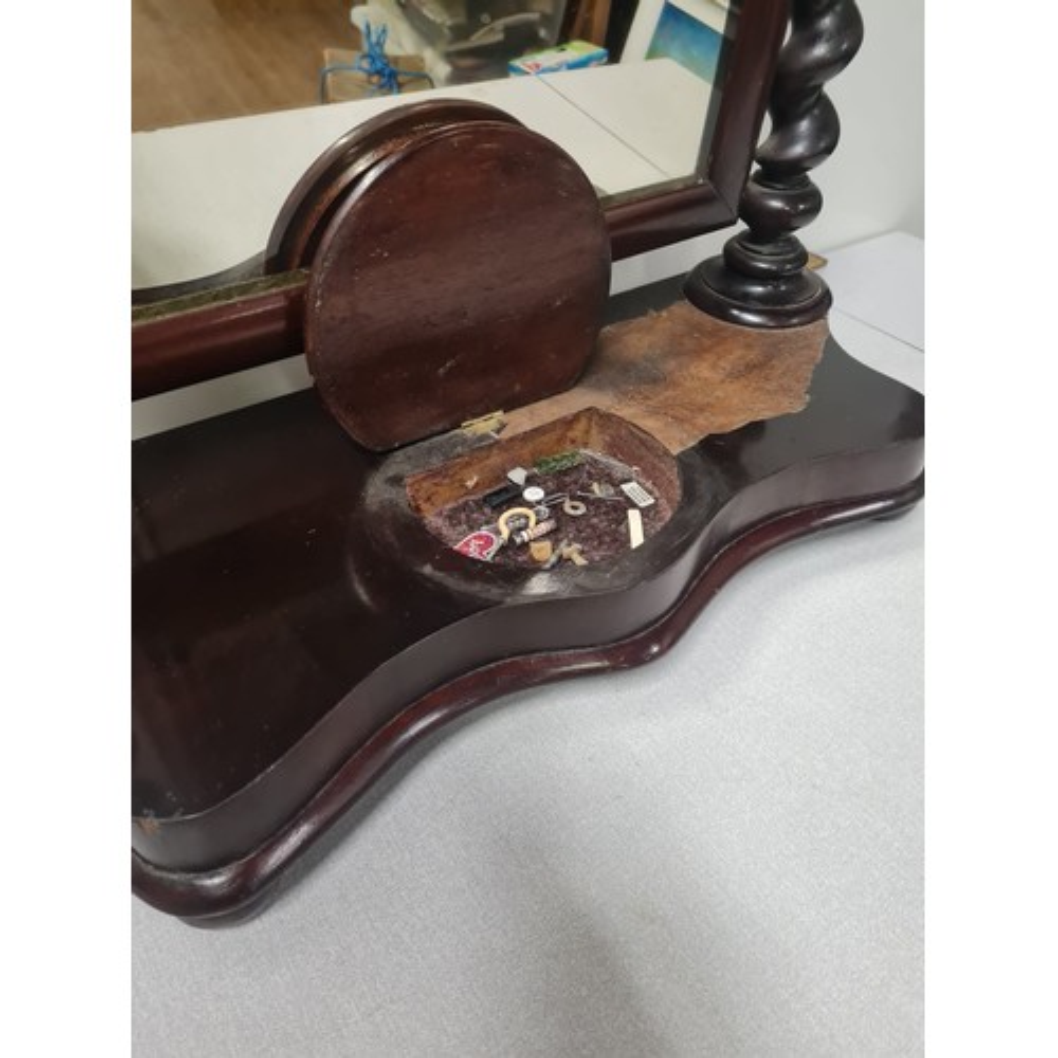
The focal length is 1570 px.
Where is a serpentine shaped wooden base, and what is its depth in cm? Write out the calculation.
Pixel: (407, 616)
Opposite edges: (134, 718), (921, 407)
Span in pixels = √((921 − 134)² + (718 − 407)²) = 846 px
True span ≈ 40.3 cm
Distance from the camera = focal length × true span ÷ span in pixels = 1570 × 40.3 ÷ 846 = 74.8 cm
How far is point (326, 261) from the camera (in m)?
0.732
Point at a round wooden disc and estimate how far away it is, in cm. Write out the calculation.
Pixel: (453, 282)
Opposite edges: (339, 422), (568, 155)
Span in pixels = √((568 − 339)² + (422 − 155)²) = 352 px
True span ≈ 17.4 cm
Distance from the camera = focal length × true span ÷ span in pixels = 1570 × 17.4 ÷ 352 = 77.6 cm
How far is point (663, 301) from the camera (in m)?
0.965
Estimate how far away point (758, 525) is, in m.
0.862
